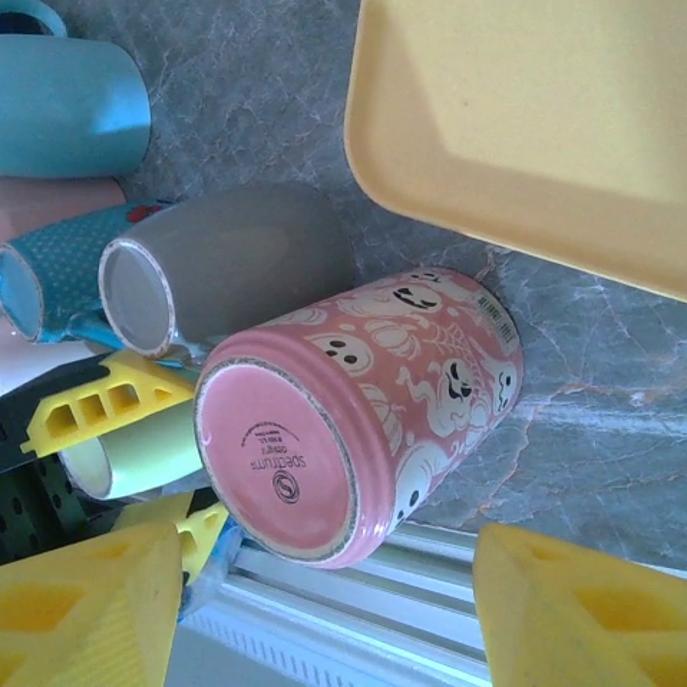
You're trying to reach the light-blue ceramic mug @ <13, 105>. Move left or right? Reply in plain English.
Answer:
Pretty sure it's left.
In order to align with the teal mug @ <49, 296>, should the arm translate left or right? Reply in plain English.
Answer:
That's left.
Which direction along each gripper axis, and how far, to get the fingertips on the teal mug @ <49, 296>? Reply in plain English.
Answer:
Measured from the fingertips in the tool frame, the teal mug @ <49, 296> lies 142 millimeters to the left, 32 millimeters down and 196 millimeters forward.
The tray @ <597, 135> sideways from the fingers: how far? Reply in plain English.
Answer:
97 millimeters to the right, approximately.
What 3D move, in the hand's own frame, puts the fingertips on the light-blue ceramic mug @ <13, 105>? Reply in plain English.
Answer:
Shift 165 millimeters to the left, 55 millimeters up and 246 millimeters forward.
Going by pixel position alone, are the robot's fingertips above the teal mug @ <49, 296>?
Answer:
No.
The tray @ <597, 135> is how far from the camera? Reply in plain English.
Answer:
Looks like 201 millimeters.
